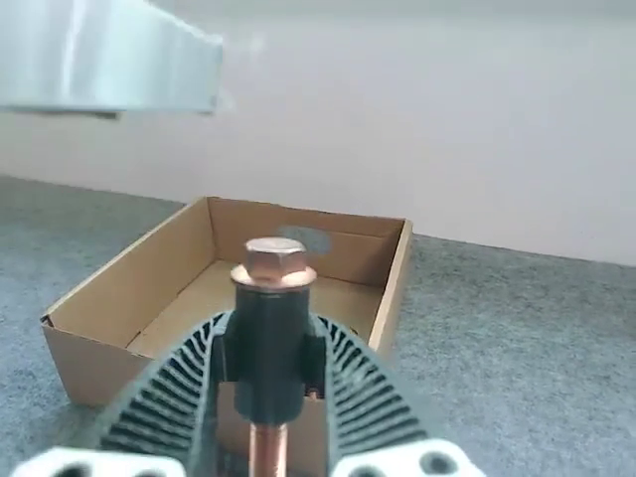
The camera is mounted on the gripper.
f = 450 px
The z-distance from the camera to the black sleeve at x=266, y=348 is 10.6 cm.
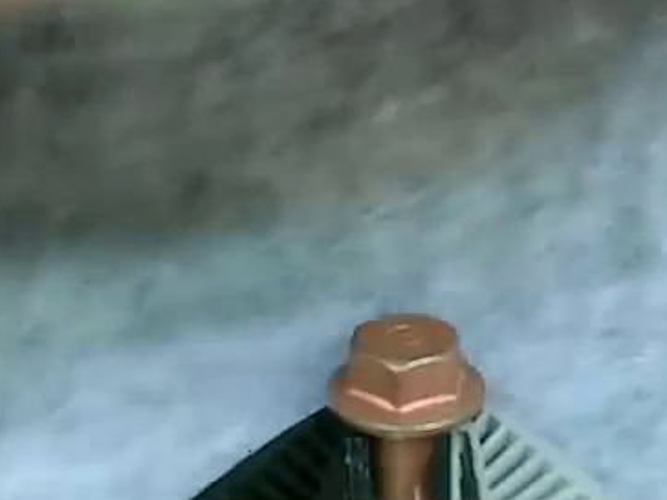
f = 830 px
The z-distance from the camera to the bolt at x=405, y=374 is 10.2 cm.
